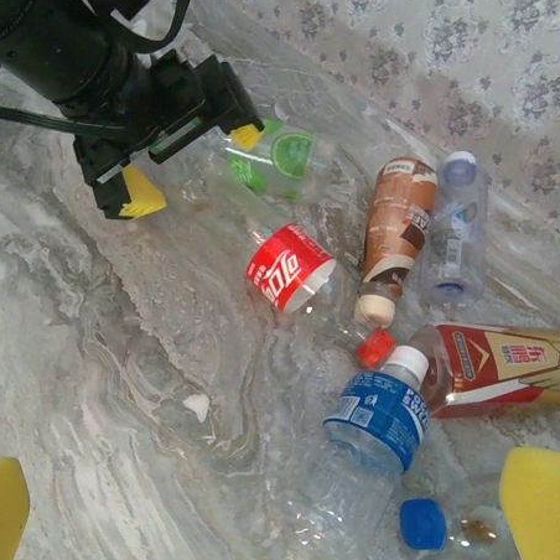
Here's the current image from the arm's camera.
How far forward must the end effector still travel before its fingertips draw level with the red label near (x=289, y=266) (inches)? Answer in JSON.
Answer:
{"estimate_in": 11.0}
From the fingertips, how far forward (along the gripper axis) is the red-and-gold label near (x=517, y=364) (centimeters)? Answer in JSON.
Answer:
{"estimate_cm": 22.7}
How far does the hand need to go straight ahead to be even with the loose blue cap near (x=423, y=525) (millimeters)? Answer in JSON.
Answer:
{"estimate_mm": 146}
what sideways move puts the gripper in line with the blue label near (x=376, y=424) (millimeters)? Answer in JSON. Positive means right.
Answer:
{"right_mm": 76}
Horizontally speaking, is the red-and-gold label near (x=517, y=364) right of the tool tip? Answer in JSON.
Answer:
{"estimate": true}
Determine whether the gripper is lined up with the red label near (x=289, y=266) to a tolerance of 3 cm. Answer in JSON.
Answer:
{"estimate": false}
